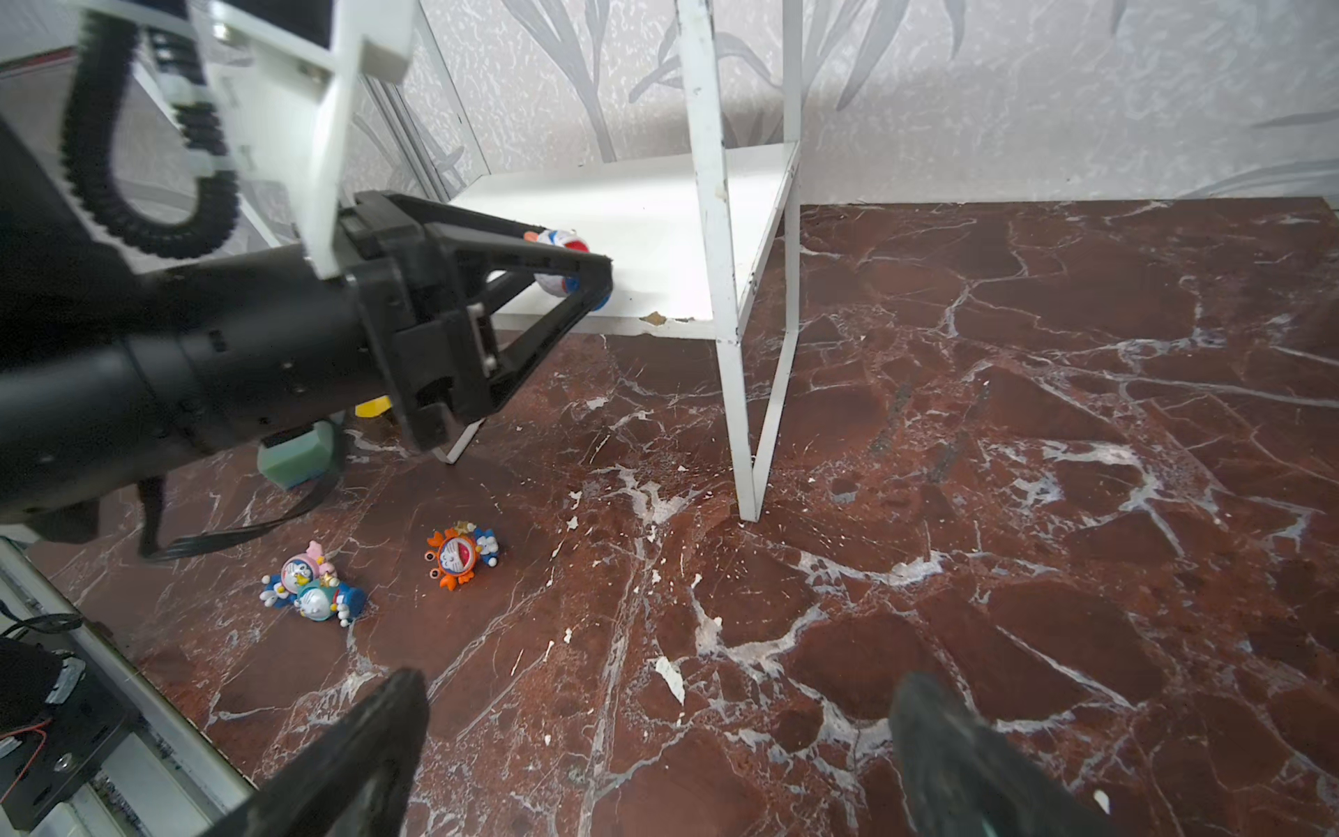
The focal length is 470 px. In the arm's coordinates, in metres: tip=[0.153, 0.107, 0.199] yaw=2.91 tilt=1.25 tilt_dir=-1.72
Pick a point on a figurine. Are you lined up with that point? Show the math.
Figurine: pixel (462, 545)
Spot straight below the gripper: (744, 822)
Error right in the image ~ -0.183 m
Error up in the image ~ 0.155 m
Image right, in the arm's axes = (cos(yaw), sin(yaw)) = (cos(2.91), sin(2.91)) = (-0.973, 0.230)
Image up, in the arm's axes = (-sin(yaw), cos(yaw)) = (-0.230, -0.973)
Move = error right * image right + error up * image up = -0.183 * (-0.973, 0.230) + 0.155 * (-0.230, -0.973) = (0.142, -0.193) m
Target = tip + move = (0.153, 0.107) + (0.142, -0.193) = (0.295, -0.086) m
Distance to move = sqrt(0.142**2 + (-0.193)**2) = 0.240 m
Lined up (within 0.02 m)? 0.240 >= 0.02, so no
